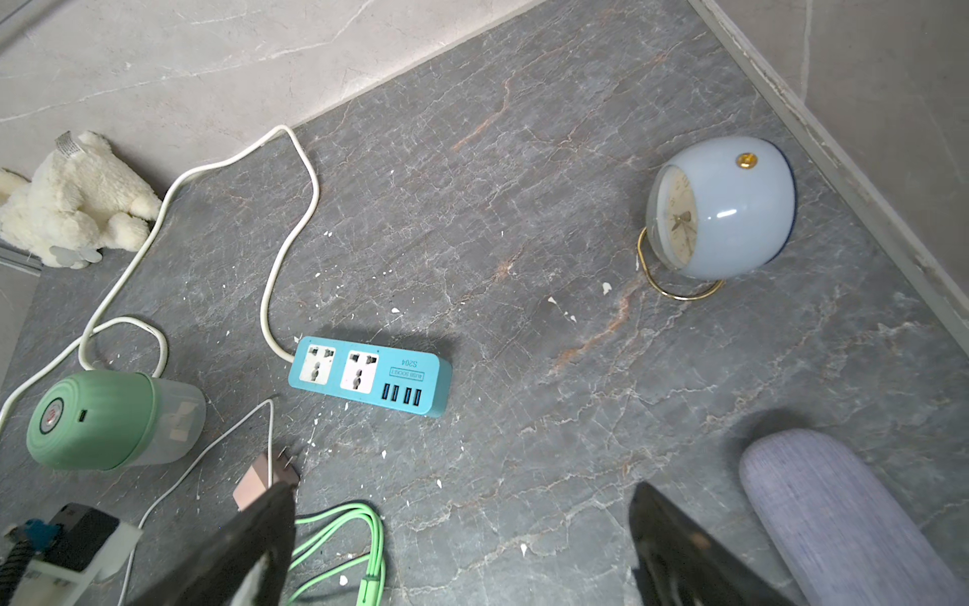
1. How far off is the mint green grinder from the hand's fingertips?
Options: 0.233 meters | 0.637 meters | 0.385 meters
0.385 meters
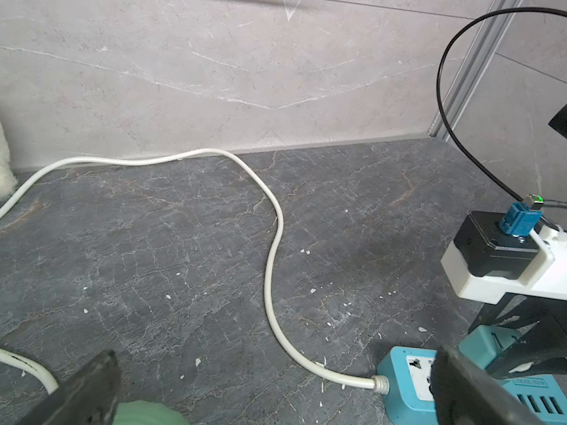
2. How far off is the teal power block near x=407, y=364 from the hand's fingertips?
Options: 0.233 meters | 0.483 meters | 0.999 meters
0.233 meters
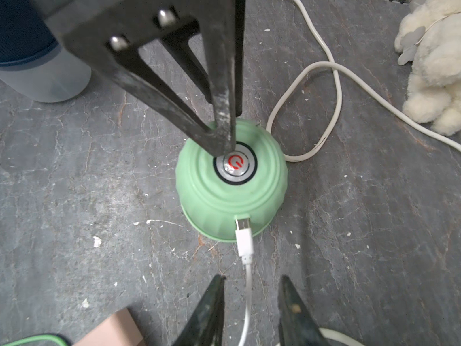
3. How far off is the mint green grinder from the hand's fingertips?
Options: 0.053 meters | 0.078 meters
0.053 meters
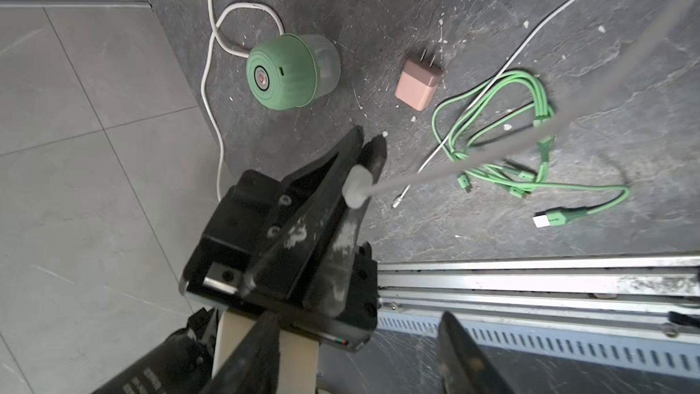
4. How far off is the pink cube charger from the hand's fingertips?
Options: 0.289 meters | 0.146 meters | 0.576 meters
0.289 meters
